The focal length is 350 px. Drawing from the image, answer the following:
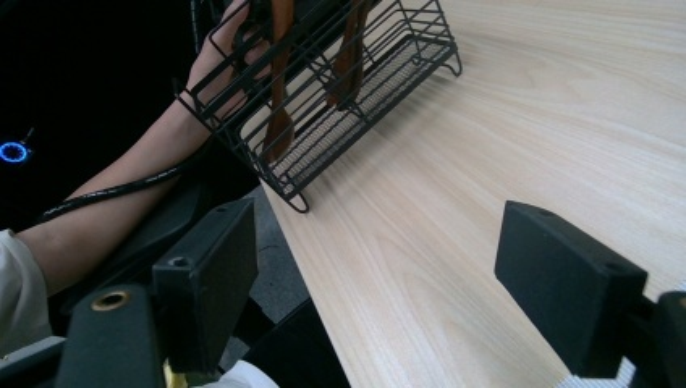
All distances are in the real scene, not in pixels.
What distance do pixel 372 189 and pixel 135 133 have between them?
1051 mm

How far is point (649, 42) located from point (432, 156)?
16.0 centimetres

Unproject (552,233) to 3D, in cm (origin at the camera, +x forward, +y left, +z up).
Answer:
(7.7, -4.6, -0.9)

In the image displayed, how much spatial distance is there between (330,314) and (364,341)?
0.117 ft

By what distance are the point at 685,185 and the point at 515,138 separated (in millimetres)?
96

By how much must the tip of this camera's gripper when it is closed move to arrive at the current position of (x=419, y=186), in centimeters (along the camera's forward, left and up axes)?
(16.1, -5.1, 1.2)

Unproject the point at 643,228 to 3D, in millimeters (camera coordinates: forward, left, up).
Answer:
(176, -151, -18)

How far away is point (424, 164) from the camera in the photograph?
285 millimetres

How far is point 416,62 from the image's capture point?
371 millimetres

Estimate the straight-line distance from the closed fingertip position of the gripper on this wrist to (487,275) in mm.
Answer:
126

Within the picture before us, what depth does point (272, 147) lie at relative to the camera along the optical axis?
0.328 meters

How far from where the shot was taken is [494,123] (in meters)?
0.270

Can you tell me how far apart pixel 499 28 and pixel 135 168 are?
1.361 ft

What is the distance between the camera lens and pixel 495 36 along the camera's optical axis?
13.02 inches

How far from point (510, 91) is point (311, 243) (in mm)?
205

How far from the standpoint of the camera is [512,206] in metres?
0.092

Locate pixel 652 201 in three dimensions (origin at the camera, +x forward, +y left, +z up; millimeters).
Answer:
(180, -160, -4)

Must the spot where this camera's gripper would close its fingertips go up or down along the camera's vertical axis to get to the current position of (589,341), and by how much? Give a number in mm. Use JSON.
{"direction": "down", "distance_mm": 22}

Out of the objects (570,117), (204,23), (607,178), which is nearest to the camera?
(607,178)

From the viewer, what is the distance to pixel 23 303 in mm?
360

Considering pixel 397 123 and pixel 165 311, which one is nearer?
pixel 165 311

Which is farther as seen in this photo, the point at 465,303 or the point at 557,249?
the point at 465,303

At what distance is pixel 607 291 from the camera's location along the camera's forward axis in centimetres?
6.3

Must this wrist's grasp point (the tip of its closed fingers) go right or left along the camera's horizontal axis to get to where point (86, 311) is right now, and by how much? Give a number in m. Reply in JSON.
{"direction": "left", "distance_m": 0.051}

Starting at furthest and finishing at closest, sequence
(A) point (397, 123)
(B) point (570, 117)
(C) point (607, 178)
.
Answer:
1. (A) point (397, 123)
2. (B) point (570, 117)
3. (C) point (607, 178)

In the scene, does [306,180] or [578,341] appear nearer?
[578,341]

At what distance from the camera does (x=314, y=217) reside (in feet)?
1.054
